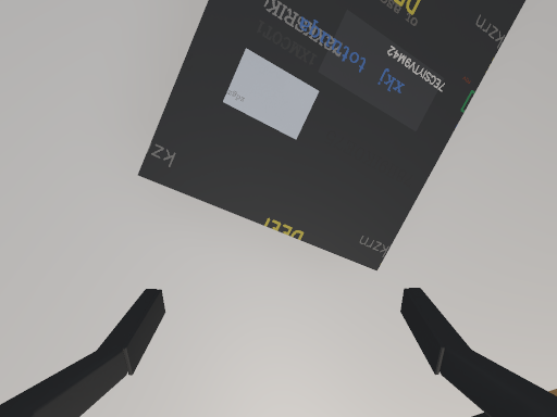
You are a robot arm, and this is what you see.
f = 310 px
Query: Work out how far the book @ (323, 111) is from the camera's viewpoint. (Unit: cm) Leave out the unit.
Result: 13.8
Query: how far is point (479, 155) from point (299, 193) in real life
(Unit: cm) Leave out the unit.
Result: 13.5
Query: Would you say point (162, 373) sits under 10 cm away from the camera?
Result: no
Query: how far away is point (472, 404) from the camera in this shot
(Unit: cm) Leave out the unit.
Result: 26.3
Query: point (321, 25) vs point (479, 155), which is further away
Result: point (479, 155)
